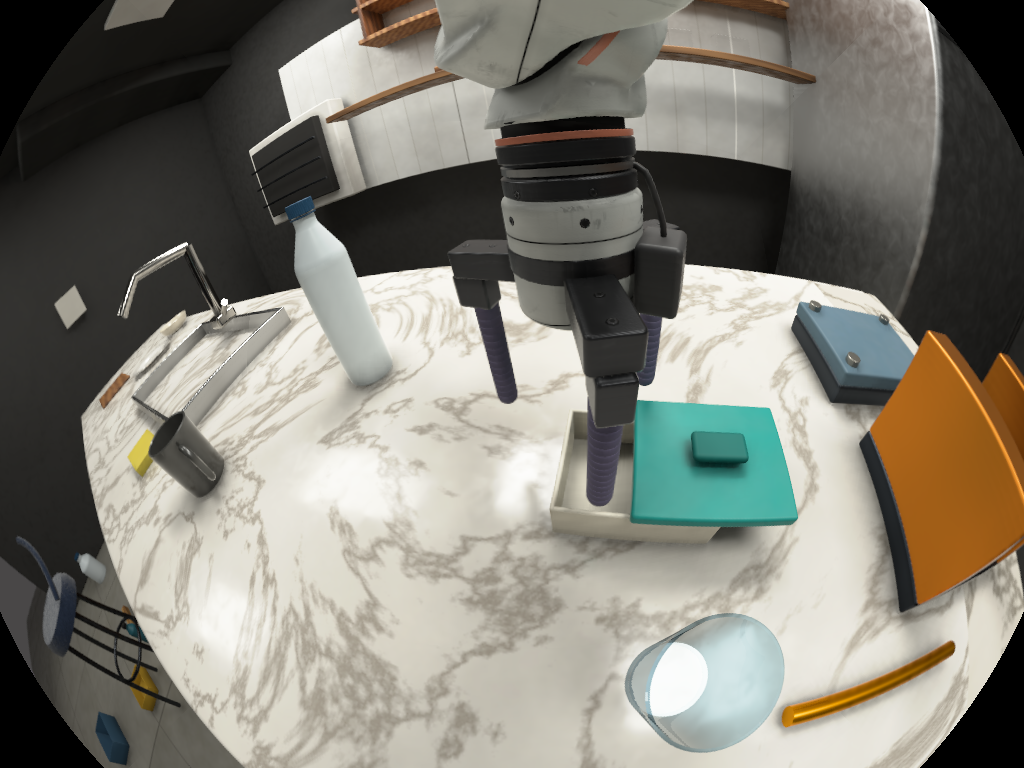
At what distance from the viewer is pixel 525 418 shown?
13.97 inches

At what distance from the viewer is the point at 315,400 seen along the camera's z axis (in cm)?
43.8

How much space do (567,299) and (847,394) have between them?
0.403 m

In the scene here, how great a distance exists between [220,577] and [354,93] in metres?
2.343

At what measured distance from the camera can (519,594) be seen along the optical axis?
222 millimetres

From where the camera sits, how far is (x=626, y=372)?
11.4 centimetres

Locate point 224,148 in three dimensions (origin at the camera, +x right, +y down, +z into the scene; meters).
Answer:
(-2.897, -2.373, 1.905)

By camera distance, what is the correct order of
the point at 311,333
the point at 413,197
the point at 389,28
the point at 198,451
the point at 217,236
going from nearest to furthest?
1. the point at 198,451
2. the point at 311,333
3. the point at 389,28
4. the point at 413,197
5. the point at 217,236

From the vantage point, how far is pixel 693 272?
0.547m

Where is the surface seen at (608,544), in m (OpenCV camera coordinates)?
(0.077, 0.128, 0.241)

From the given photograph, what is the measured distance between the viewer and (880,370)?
9.21 inches

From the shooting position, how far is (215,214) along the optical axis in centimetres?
220.1

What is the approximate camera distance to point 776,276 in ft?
1.677

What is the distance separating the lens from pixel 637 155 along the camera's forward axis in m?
1.596

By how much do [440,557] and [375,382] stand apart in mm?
274

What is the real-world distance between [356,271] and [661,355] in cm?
298.0

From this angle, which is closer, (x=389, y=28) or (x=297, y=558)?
(x=297, y=558)

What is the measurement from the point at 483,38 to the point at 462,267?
5.25 inches

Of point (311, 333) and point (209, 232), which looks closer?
point (311, 333)

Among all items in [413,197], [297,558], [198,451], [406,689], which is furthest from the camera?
[413,197]

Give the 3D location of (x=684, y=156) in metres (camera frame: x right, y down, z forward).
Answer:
(1.025, -1.352, 1.505)

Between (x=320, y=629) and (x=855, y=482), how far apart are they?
1.738ft

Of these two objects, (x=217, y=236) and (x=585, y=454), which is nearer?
(x=585, y=454)
